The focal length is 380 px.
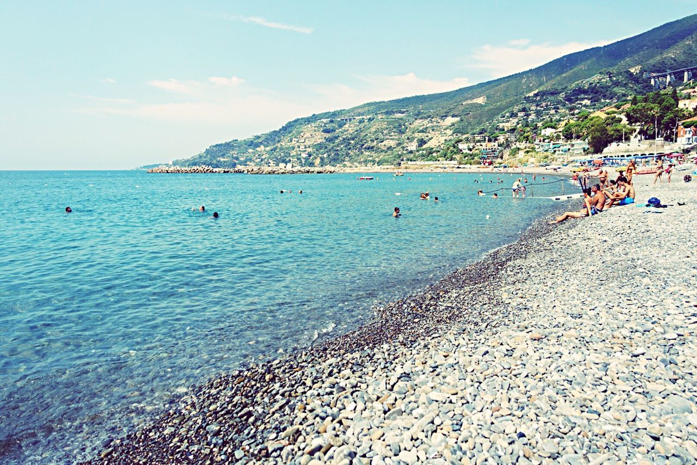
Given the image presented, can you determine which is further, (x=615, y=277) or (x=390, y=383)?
(x=615, y=277)

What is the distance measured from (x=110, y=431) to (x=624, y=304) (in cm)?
1143

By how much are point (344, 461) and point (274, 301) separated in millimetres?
8784

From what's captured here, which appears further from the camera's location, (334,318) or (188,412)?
(334,318)

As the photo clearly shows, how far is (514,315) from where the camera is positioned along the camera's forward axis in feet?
32.5

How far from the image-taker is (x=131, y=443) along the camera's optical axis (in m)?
6.57

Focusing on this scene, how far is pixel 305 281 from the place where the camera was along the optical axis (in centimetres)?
1583

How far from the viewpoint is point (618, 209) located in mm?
24969

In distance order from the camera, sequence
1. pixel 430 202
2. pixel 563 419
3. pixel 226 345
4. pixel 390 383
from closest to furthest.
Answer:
1. pixel 563 419
2. pixel 390 383
3. pixel 226 345
4. pixel 430 202

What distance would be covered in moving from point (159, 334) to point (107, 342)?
4.29 ft

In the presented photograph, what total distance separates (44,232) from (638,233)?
38706 mm

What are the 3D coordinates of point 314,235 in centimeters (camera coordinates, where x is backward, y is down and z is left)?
(-2677, 23, 240)

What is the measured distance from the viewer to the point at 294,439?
5961mm

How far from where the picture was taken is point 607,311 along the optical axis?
8875mm

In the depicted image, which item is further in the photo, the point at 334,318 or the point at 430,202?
the point at 430,202

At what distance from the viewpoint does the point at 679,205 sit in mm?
23875

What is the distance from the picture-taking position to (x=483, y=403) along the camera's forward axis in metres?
5.99

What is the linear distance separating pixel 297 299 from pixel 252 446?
7.83 meters

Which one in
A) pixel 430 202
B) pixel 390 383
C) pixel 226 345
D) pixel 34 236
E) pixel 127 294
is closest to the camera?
pixel 390 383

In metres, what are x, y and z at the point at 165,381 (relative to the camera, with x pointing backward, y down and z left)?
(-8.58, 3.37, 4.12)

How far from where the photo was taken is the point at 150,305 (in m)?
13.3

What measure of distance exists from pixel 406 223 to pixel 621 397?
84.6 ft

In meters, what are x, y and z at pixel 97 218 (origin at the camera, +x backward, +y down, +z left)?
(-37.94, -1.36, 25.07)
